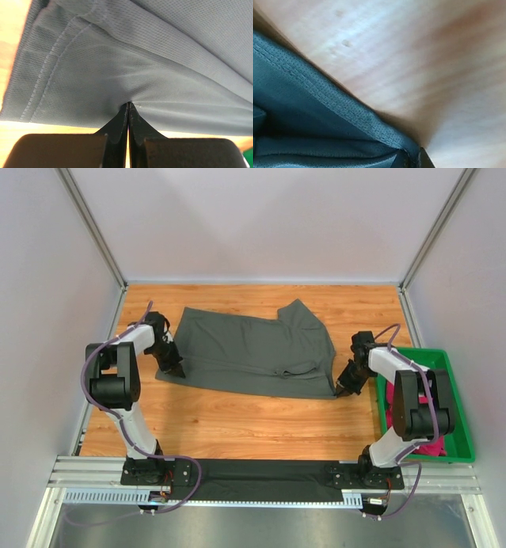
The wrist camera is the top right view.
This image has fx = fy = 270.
Am I, at my fingertips, closer than 3.7 in to the hem at (320, 87)?
A: Yes
B: No
Answer: A
